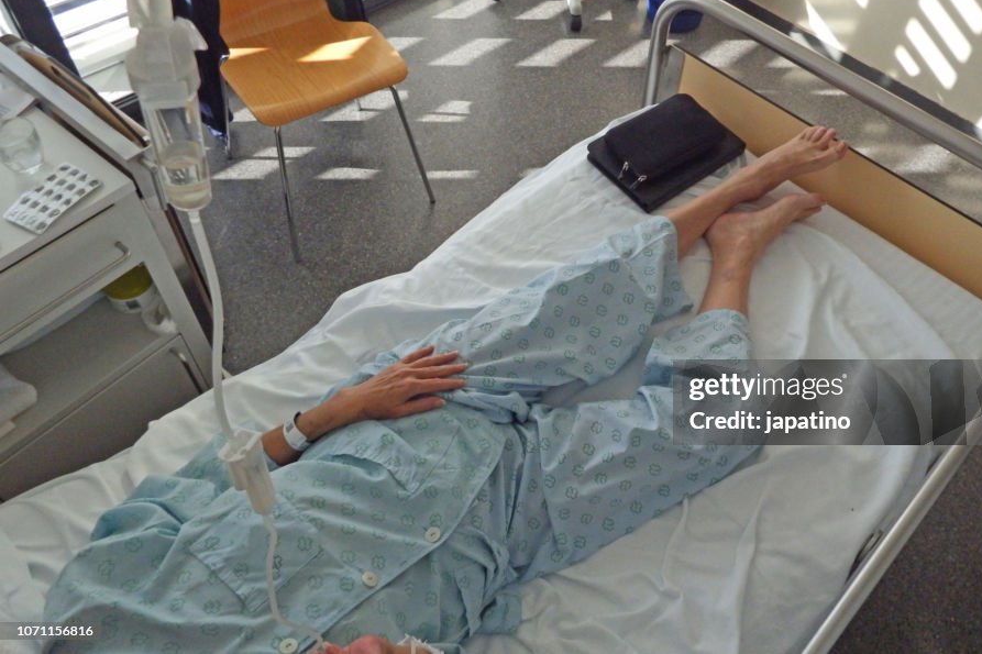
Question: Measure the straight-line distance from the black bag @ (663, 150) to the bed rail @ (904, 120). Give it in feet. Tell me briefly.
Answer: Around 1.5 feet, point to point.

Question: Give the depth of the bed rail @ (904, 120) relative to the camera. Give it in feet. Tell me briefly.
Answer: Around 6.1 feet.

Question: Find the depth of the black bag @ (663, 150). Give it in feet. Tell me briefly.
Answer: Looks like 7.0 feet.

